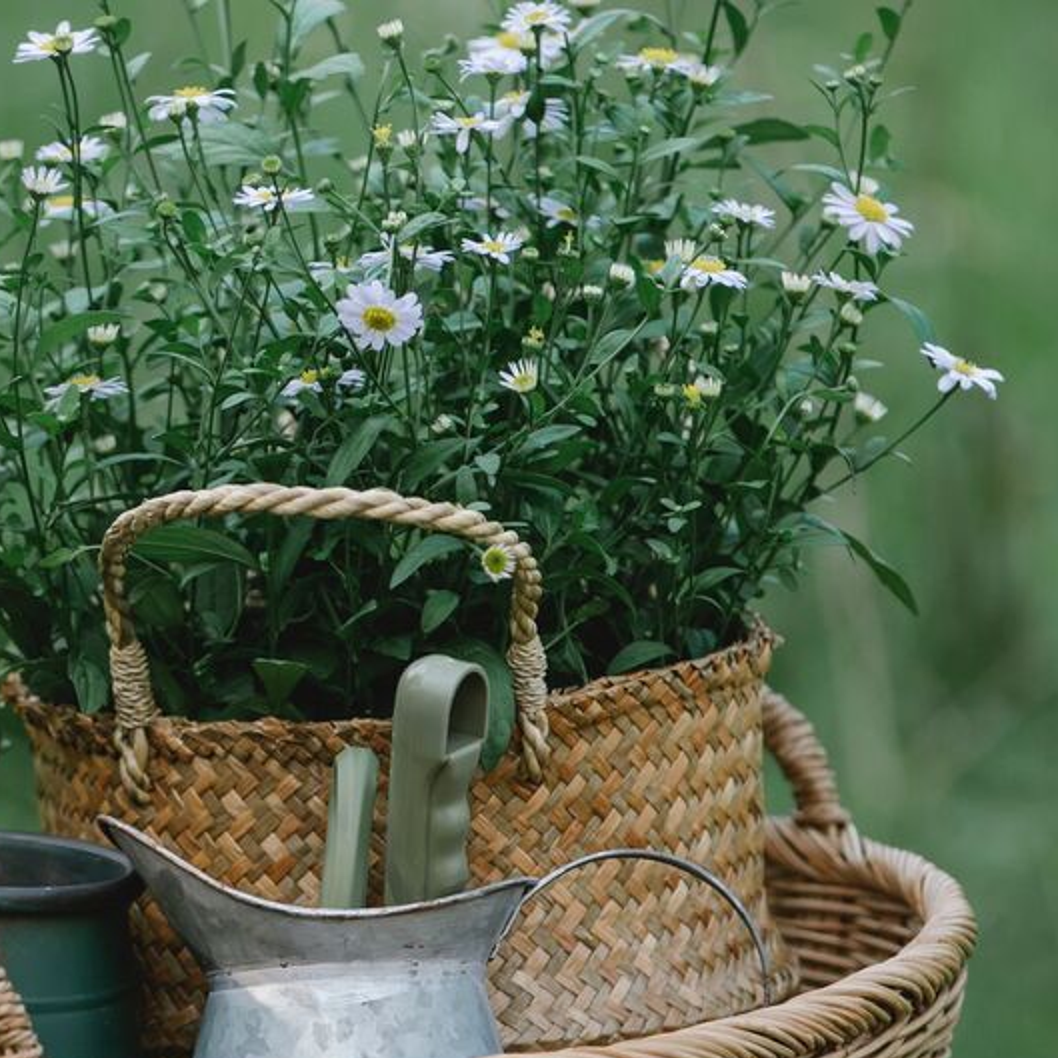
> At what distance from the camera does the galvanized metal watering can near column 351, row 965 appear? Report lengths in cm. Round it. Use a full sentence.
Seen from the camera, the galvanized metal watering can near column 351, row 965 lies at a depth of 108 centimetres.
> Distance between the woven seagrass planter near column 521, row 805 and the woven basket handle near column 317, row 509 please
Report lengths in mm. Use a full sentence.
The direct distance between the woven seagrass planter near column 521, row 805 and the woven basket handle near column 317, row 509 works out to 146 millimetres.
